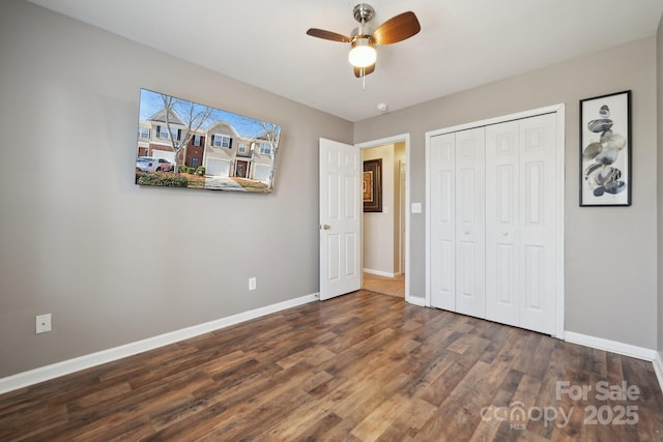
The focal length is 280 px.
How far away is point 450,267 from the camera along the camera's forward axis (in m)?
3.33

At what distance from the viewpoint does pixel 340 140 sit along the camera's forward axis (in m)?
4.12

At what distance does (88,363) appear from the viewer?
6.96 feet

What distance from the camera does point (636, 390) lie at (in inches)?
72.4

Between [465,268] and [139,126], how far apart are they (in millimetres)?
3413

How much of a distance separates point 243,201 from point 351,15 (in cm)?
195

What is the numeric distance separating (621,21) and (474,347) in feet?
8.83

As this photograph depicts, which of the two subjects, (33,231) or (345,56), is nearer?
(33,231)

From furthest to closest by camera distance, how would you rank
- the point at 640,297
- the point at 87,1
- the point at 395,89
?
the point at 395,89, the point at 640,297, the point at 87,1

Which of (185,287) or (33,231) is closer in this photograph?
(33,231)

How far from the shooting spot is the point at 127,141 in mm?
2285

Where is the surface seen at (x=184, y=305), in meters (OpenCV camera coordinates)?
(-1.36, 0.79, 2.62)

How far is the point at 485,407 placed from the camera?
167 centimetres

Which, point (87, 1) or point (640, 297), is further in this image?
point (640, 297)

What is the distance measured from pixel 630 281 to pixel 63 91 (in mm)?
4556

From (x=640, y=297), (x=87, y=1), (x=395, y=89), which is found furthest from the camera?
(x=395, y=89)

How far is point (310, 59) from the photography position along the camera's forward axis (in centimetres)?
257

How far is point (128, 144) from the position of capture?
2293 millimetres

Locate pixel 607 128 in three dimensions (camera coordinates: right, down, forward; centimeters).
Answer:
(230, -77, 236)

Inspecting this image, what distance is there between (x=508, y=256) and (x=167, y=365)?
323 centimetres

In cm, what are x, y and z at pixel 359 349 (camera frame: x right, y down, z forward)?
(24, 108, 240)

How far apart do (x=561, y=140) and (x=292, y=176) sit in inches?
108

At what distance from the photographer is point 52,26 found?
1.98 meters
